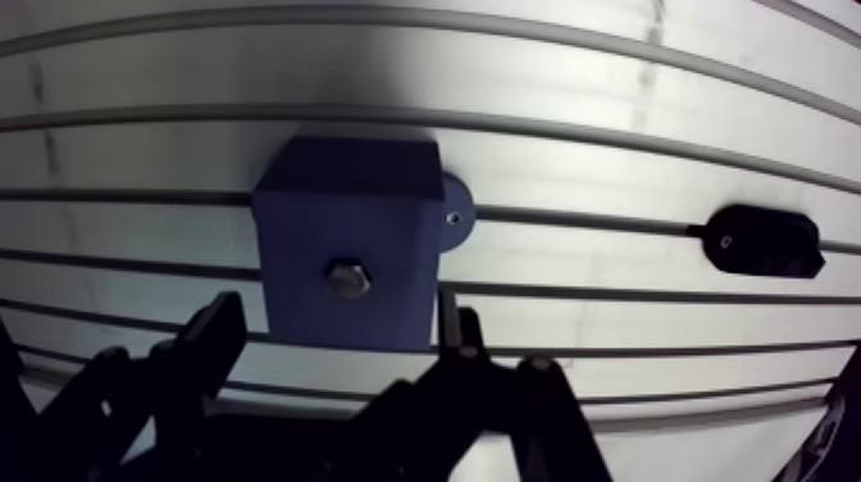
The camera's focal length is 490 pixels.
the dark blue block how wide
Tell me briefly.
Something like 2.8 inches.

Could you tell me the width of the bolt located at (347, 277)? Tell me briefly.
Something like 0.7 inches.

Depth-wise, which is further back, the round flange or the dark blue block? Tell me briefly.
The round flange, I'd say.

